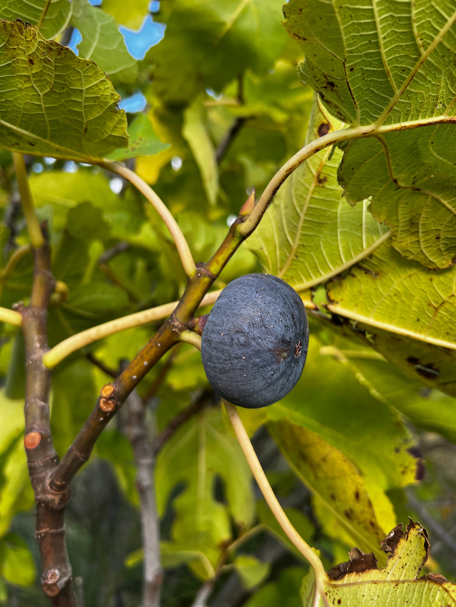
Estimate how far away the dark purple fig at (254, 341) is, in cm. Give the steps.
Edge pixels: (254, 273), (254, 408)
Actual span ~ 3.9 cm
Span in the image = 408 - 273 = 135 px
Focal length ~ 610 px
Depth = focal length * actual span / span in the image = 610 * 3.9 / 135 = 17.6 cm
